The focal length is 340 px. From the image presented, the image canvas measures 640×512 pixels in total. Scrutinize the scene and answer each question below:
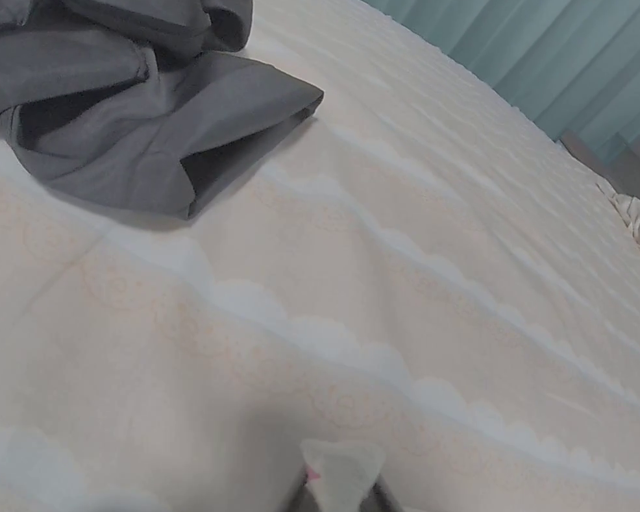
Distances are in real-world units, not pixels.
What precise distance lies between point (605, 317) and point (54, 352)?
0.41 meters

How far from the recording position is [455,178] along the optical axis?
0.27 meters

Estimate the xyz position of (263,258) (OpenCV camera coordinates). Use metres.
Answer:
(-0.022, 0.001, 0.130)

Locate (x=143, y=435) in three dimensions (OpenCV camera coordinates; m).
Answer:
(-0.048, 0.047, 0.077)

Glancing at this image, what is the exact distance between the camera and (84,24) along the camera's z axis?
13.8 centimetres

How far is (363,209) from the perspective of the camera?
17.7 cm

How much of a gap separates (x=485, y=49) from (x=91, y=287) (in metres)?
1.31

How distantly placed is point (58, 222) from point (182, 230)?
46mm

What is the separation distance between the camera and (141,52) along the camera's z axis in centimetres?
14.8

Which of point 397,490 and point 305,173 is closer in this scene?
point 397,490

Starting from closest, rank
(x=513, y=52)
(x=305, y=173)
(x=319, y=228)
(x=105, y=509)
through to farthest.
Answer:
(x=105, y=509) → (x=319, y=228) → (x=305, y=173) → (x=513, y=52)

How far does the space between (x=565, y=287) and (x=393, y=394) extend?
0.757 ft

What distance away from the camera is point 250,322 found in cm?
11.1

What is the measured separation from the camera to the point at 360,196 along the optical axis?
0.605 feet

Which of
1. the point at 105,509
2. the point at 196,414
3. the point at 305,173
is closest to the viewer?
the point at 105,509

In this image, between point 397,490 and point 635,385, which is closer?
point 397,490

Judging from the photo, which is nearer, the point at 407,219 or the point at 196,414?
the point at 196,414

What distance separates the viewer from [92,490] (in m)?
0.06

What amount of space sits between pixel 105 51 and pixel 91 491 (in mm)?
180

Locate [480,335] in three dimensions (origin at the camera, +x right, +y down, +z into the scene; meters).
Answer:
(0.082, 0.040, 0.159)

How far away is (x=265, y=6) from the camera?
36.5cm

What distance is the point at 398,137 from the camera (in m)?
0.26

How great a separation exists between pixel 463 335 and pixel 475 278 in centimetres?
4.9
